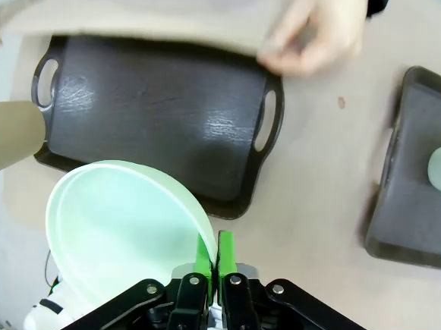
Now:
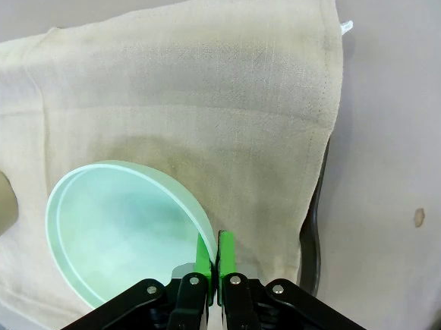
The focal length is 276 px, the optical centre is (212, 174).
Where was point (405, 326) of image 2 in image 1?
[349, 190]
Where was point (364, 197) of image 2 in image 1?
[308, 86]
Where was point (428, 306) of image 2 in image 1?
[363, 175]
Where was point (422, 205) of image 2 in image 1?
[342, 96]
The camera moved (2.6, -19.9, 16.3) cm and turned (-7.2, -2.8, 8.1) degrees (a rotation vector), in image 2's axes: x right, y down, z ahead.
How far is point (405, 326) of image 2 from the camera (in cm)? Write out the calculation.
In image 1: (349, 190)
Lens distortion: too large to triangulate
Estimated depth ≈ 19.0 cm
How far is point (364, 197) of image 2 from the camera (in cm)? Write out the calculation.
In image 1: (308, 86)
Lens distortion: too large to triangulate
Estimated depth ≈ 16.6 cm
